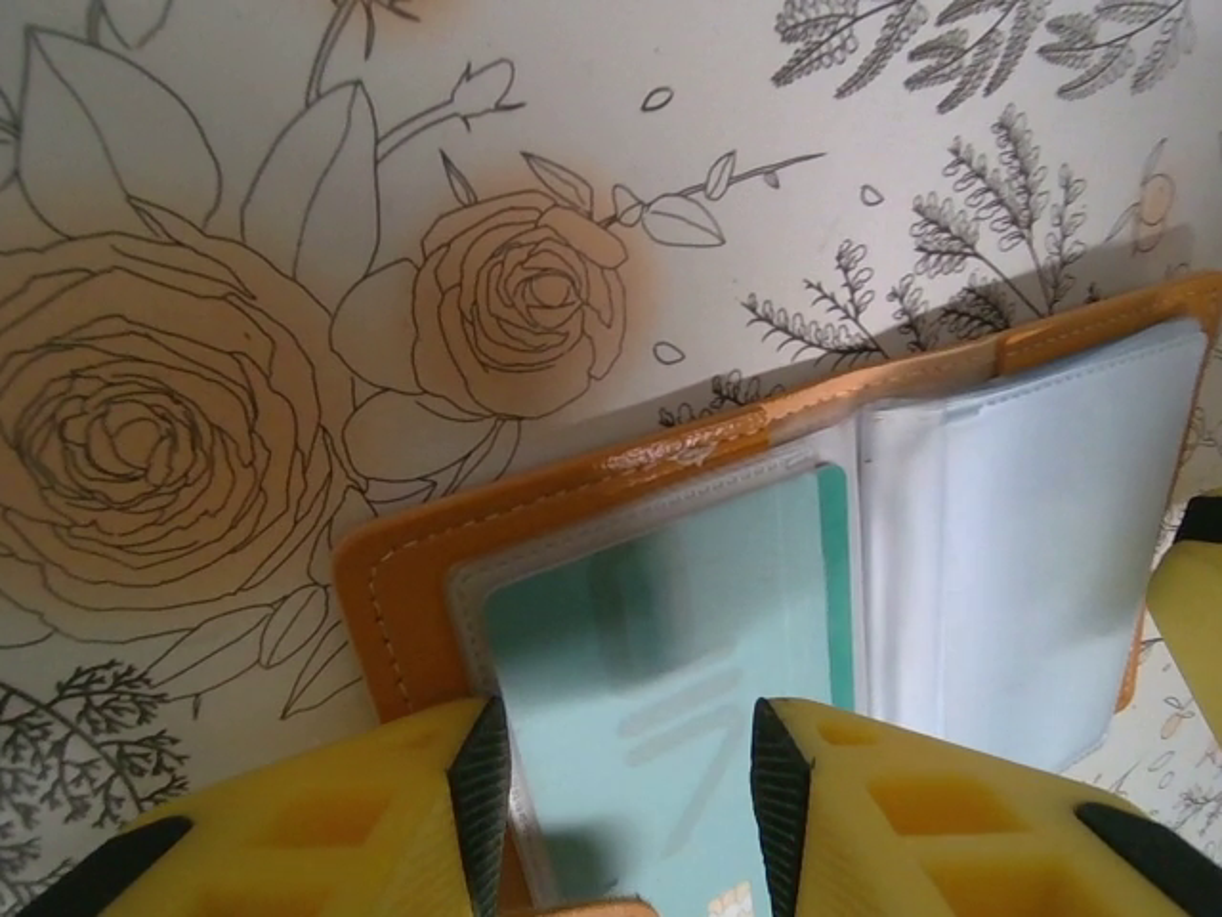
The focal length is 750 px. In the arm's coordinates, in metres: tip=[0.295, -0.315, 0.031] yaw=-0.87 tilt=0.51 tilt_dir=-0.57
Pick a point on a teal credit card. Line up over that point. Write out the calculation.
Teal credit card: at (638, 650)
Going straight down, the gripper lands at: (605, 701)
Gap right in the image ≈ 0.005 m
Gap up in the image ≈ 0.006 m
Image right, in the arm's axes = (cos(yaw), sin(yaw)) = (cos(-0.87), sin(-0.87)) = (0.645, -0.764)
Image up, in the arm's axes = (-sin(yaw), cos(yaw)) = (0.764, 0.645)
Move = gap right × image right + gap up × image up = 0.005 × (0.645, -0.764) + 0.006 × (0.764, 0.645) = (0.008, 0.000) m
Goal = tip + move = (0.295, -0.315) + (0.008, 0.000) = (0.303, -0.315) m
Length of the move = √(0.008² + 0.000²) = 0.008 m
Lined up already (within 0.02 m)? 0.008 < 0.02, so yes
